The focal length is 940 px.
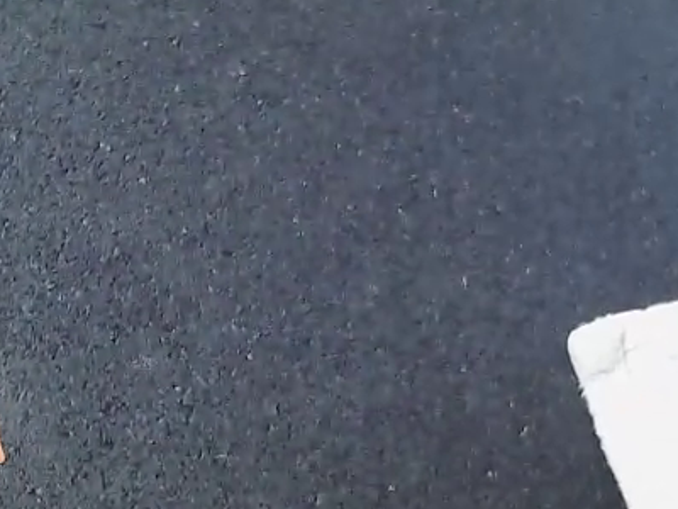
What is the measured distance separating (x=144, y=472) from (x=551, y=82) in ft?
0.484

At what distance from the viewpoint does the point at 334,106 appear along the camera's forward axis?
0.230 meters

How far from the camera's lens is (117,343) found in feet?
0.639

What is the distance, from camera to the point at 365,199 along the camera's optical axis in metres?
0.220

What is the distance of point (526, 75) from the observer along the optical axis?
0.246 metres

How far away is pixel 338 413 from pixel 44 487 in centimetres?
6.5

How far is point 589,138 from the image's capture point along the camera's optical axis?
24.0 cm

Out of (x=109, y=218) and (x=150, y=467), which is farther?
(x=109, y=218)

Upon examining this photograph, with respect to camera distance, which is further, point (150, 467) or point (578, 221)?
point (578, 221)

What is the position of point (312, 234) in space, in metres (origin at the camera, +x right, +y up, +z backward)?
(-0.006, 0.004, -0.214)

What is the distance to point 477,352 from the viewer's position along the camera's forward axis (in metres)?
0.208

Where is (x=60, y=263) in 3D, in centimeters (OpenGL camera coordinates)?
(-6.2, -0.2, -20.0)

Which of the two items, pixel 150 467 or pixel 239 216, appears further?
pixel 239 216

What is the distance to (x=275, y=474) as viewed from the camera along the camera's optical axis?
18.8cm

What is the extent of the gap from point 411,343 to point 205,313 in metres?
0.046

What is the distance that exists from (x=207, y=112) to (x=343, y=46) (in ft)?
0.136

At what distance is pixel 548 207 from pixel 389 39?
0.201ft

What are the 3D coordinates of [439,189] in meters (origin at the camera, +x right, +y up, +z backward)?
(0.024, 0.016, -0.225)

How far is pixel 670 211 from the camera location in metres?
0.235

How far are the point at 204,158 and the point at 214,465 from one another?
0.239 ft

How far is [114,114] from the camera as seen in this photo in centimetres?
21.9
